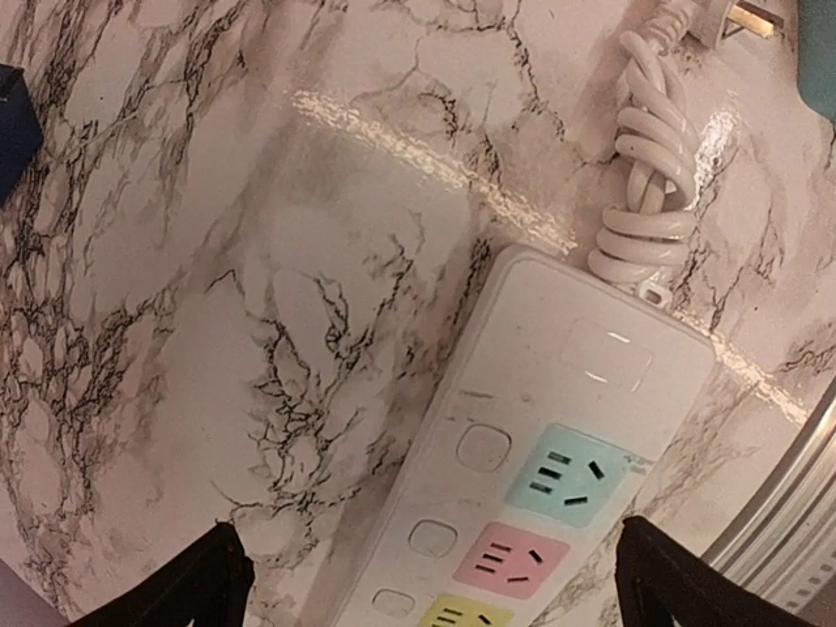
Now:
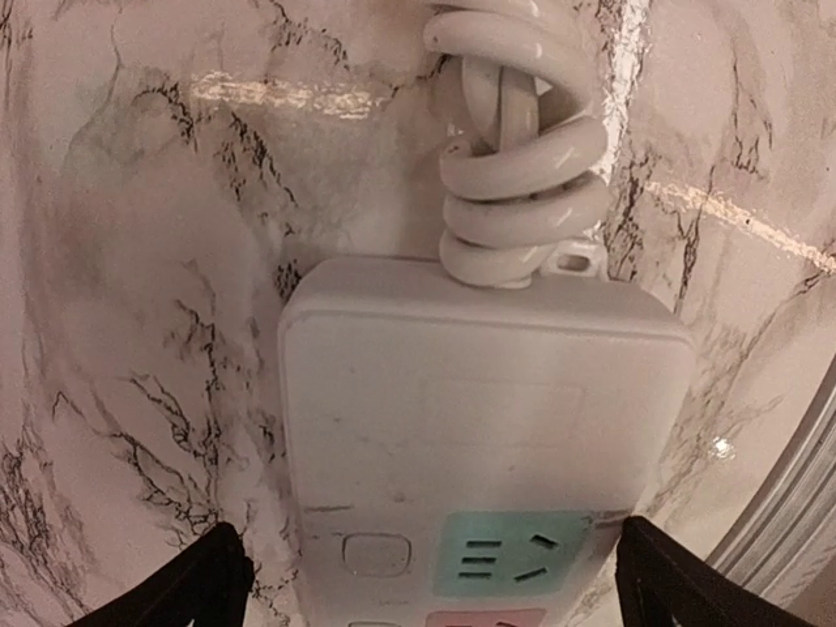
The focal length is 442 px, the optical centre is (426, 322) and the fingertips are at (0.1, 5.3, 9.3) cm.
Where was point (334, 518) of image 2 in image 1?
[475, 405]
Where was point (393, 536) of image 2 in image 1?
[504, 433]
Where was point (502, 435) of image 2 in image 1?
[602, 371]
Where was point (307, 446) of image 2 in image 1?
[490, 340]
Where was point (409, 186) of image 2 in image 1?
[574, 221]
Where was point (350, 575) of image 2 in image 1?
[455, 463]
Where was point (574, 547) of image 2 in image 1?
[612, 483]
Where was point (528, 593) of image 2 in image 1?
[566, 522]
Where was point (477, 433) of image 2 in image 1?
[590, 364]
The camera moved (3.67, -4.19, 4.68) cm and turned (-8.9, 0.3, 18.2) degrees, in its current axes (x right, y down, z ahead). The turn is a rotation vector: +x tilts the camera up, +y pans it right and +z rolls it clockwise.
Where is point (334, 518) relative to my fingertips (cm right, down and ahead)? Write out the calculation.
In image 1: (475, 405)
Lens distortion: too large to triangulate
Estimated depth ≈ 8.4 cm
Right of the camera ≈ -1.9 cm
Down from the camera ≈ 4.1 cm
From the fingertips = (right, down, depth) - fingertips = (-1.9, 4.1, 8.4) - (0.1, 5.3, 9.3) = (-2.0, -1.2, -0.9) cm
If I closed now, would that point be between the fingertips? maybe
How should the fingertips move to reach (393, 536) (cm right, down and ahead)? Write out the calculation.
In image 1: (504, 433)
Lens distortion: large, but it mostly cancels out here
With the camera's turn undone = (504, 433) rotated by (8.9, -0.3, -18.2) degrees = (519, 335)
Disparity in y = 335 - 536 = -201 px
Pixels from centre = 335 - 322 = 13 px
Depth = (focal length * move down - pixels from centre * move ahead) / disparity = (442 * (-4.19) - 13 * 4.68) / (-201) = (-1851.98 - 60.84) / (-201) = -1912.82 / (-201) = 9.5 cm
Right of the camera ≈ -0.8 cm
Down from the camera ≈ 5.0 cm
From the fingertips = (right, down, depth) - fingertips = (-0.8, 5.0, 9.5) - (0.1, 5.3, 9.3) = (-0.9, -0.3, 0.2) cm
If I closed now, would that point be between the fingertips? yes
